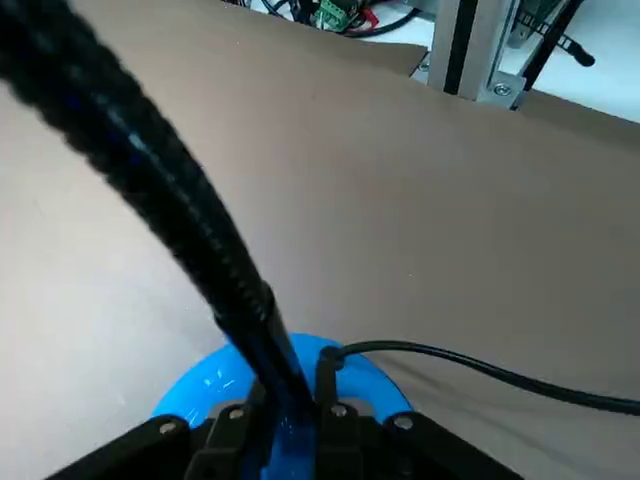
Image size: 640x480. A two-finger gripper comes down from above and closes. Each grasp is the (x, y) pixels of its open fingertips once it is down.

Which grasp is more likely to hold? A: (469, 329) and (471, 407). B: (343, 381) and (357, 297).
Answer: A

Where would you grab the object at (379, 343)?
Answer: [[475, 403], [481, 338]]

